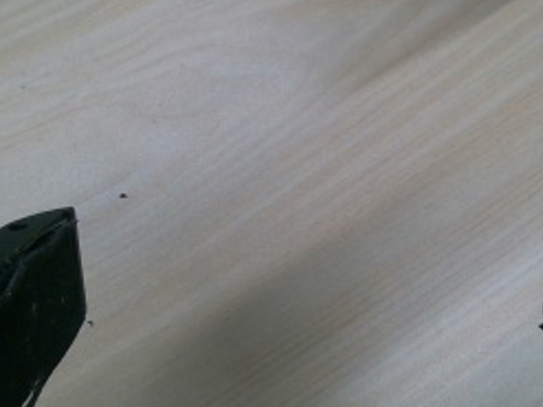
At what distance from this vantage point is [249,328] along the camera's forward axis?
142 mm

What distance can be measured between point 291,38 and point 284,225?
65 mm

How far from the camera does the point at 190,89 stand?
0.158 m

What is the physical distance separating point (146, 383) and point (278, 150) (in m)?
0.081

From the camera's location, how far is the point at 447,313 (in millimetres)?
147

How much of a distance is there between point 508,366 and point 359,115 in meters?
0.091

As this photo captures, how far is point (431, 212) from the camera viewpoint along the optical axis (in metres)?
0.153

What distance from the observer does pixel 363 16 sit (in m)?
0.167

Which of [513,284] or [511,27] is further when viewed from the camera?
[511,27]

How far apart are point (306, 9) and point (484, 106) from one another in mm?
70

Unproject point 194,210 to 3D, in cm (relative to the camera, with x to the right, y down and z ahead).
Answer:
(-2.4, 0.2, 14.9)

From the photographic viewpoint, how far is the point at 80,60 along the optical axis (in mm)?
158

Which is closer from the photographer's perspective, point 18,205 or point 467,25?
point 18,205

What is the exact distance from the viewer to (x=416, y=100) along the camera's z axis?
0.162m

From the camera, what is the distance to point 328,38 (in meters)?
0.165

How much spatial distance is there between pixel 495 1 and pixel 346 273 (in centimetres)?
11.4

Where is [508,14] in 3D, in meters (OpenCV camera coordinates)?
(0.086, -0.068, 0.171)

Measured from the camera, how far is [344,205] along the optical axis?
0.152 meters

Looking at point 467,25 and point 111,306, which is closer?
point 111,306

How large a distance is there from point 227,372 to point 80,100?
98mm

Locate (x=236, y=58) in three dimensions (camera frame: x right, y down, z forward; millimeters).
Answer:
(-12, -49, 161)
